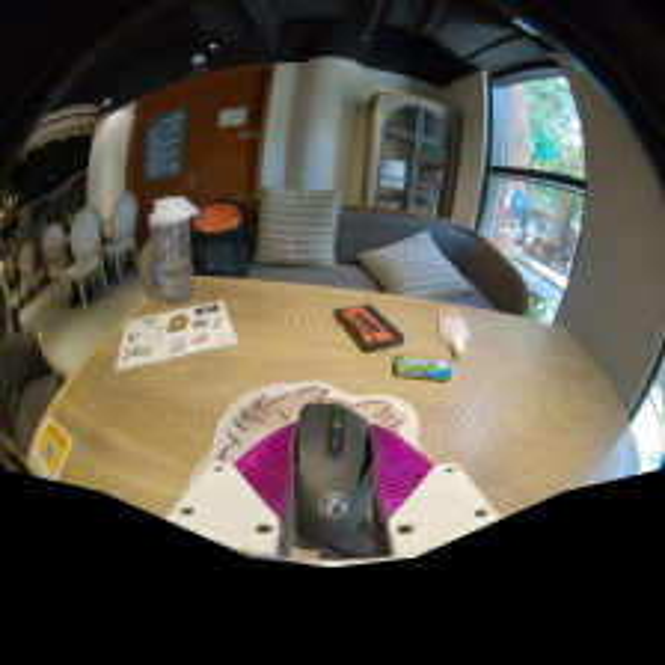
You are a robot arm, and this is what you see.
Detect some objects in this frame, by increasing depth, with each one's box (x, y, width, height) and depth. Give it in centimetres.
green gum pack: [392, 356, 59, 27], 36.5 cm
clear plastic bottle: [148, 196, 51, 107], 37.5 cm
sticker sheet: [116, 300, 122, 71], 39.8 cm
black backpack: [190, 196, 56, 80], 111.2 cm
gray sofa: [140, 202, 388, 113], 118.1 cm
striped pillow: [356, 232, 116, 68], 120.8 cm
striped pillow: [252, 187, 89, 80], 125.8 cm
wooden display cabinet: [362, 89, 98, 128], 195.2 cm

